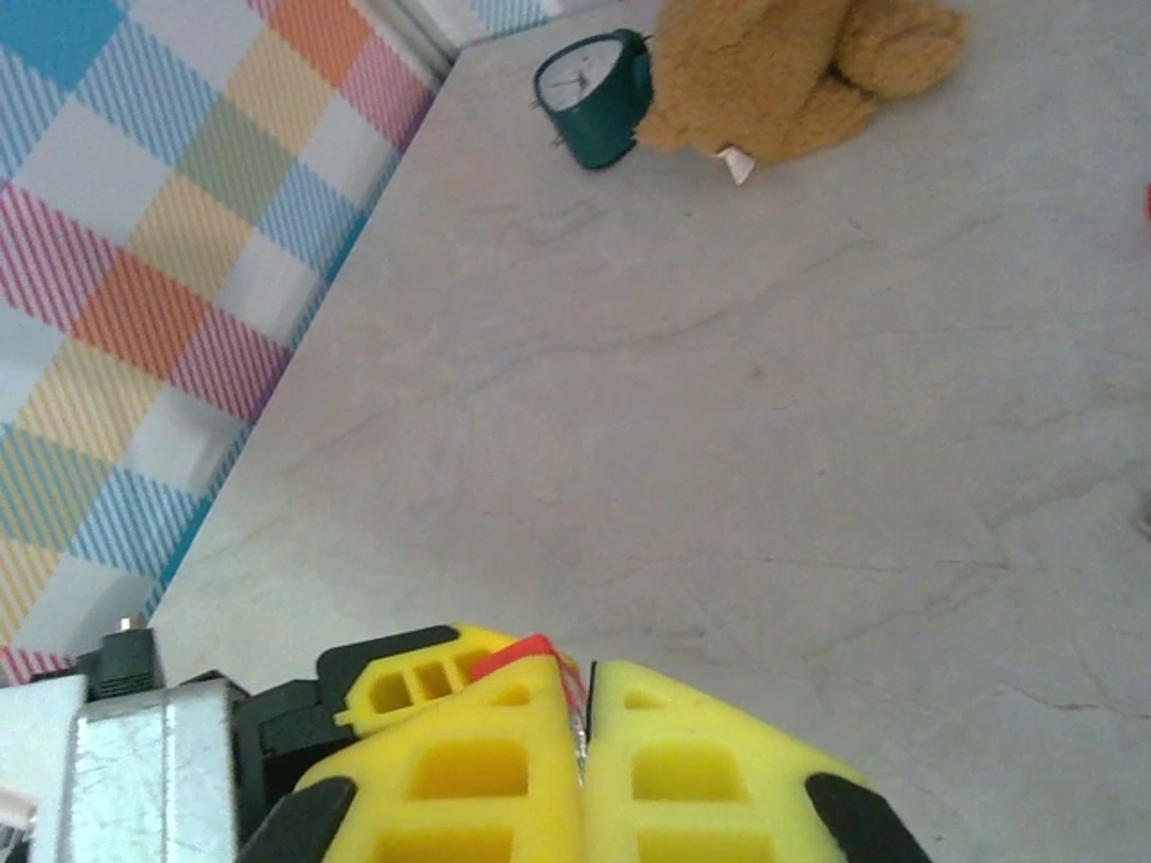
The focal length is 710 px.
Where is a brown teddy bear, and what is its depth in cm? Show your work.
Location: (774, 80)
Opposite edges: (653, 81), (939, 81)
Size in pixels = 939 − 653 = 286 px
True size ≈ 15.5 cm
Distance from the camera = focal length × true size / size in pixels = 710 × 15.5 / 286 = 38.5 cm
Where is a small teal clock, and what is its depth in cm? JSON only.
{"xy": [594, 85], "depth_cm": 49.3}
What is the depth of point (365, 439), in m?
0.564
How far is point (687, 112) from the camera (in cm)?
41.2
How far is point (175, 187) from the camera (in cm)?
64.2
